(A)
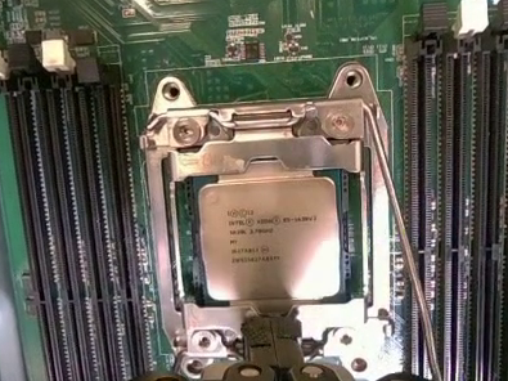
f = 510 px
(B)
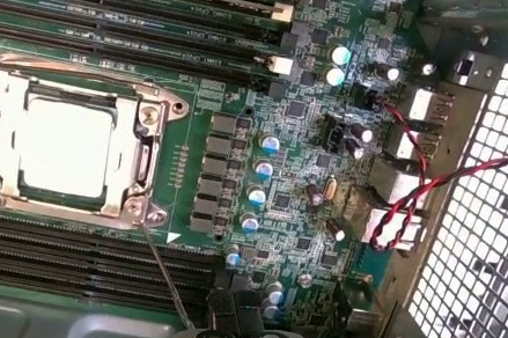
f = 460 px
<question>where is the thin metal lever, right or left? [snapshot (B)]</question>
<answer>left</answer>
